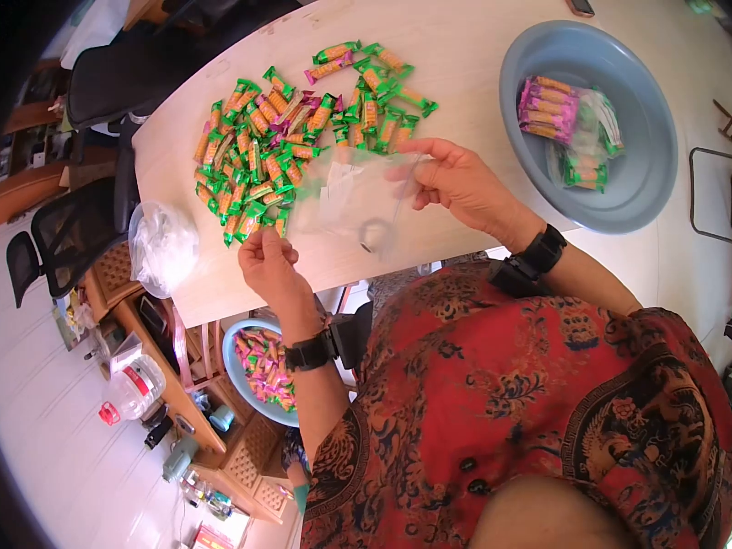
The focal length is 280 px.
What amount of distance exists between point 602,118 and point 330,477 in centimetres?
59.8

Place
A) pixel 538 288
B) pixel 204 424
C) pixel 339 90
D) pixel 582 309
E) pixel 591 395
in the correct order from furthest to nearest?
pixel 204 424 > pixel 339 90 > pixel 538 288 > pixel 582 309 > pixel 591 395

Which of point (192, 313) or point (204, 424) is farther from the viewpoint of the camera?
point (204, 424)

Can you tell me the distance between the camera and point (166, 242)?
0.498m

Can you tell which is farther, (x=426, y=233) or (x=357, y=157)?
(x=426, y=233)

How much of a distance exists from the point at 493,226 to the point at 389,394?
198mm

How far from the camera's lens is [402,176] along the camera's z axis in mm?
287

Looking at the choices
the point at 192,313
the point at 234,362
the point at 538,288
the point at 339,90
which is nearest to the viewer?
the point at 538,288

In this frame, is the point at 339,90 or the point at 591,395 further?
the point at 339,90

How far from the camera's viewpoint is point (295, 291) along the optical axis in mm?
319

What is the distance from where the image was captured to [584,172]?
1.085 feet

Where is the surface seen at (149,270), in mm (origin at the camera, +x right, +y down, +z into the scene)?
(-537, -19, 537)

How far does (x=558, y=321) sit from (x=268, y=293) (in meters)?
0.305

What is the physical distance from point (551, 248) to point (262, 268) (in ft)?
1.067

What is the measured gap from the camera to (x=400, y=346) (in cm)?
30.1

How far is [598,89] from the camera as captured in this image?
0.938 ft

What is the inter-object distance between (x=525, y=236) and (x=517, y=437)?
194mm

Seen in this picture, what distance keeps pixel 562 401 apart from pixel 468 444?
0.253 feet

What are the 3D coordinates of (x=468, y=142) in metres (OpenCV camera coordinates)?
(0.168, -0.229, 0.418)

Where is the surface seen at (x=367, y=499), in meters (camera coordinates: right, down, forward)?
(-0.005, 0.173, 0.166)

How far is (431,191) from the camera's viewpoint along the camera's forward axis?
31.3cm

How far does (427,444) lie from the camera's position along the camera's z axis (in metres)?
0.161

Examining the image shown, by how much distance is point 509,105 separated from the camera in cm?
28.1
